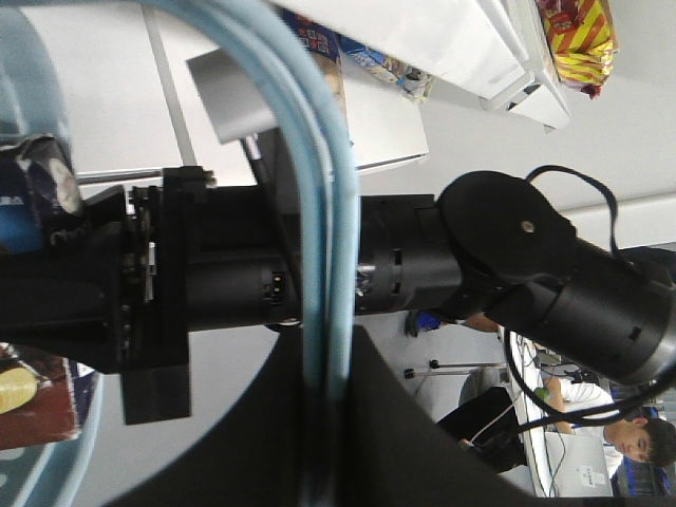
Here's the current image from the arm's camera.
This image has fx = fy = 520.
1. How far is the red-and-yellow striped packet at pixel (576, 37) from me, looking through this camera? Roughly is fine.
Approximately 0.54 m.
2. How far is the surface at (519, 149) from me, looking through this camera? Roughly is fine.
Approximately 1.32 m.
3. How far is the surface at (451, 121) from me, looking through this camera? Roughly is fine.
Approximately 1.39 m.
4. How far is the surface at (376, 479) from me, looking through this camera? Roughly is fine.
Approximately 0.06 m.
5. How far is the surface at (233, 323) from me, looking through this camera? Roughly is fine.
Approximately 0.22 m.
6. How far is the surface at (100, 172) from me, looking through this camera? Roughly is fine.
Approximately 0.40 m.
